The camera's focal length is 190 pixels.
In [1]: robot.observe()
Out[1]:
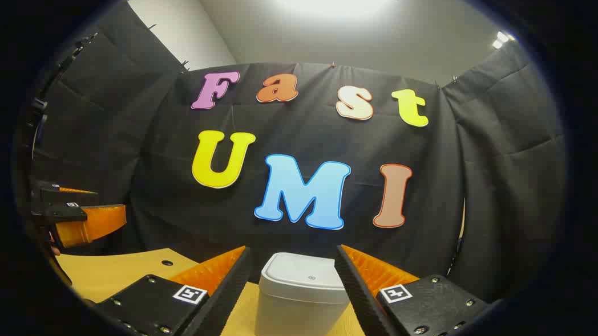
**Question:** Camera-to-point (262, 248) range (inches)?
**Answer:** 25.5 inches

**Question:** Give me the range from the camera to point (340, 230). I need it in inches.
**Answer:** 25.8 inches

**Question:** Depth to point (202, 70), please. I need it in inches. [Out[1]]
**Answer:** 33.9 inches

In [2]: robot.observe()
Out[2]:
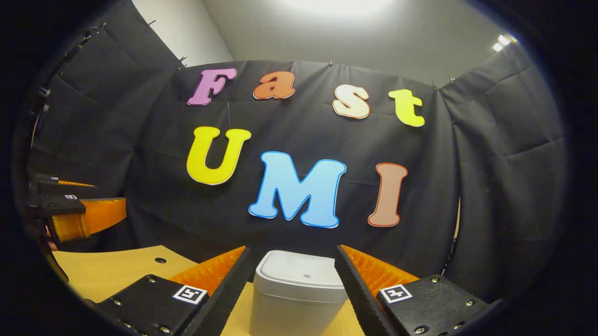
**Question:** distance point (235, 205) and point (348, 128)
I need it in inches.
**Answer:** 24.0 inches

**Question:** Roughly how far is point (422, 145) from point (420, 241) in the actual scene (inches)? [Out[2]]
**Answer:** 20.1 inches

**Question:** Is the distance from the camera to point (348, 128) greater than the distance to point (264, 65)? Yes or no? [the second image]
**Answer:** no

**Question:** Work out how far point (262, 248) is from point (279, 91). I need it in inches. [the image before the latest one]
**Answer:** 33.2 inches

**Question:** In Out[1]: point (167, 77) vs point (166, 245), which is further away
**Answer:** point (167, 77)

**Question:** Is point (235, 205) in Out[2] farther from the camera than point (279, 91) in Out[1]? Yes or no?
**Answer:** no

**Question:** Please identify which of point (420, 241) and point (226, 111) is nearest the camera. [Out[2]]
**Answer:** point (420, 241)

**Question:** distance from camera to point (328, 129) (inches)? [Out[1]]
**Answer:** 30.2 inches

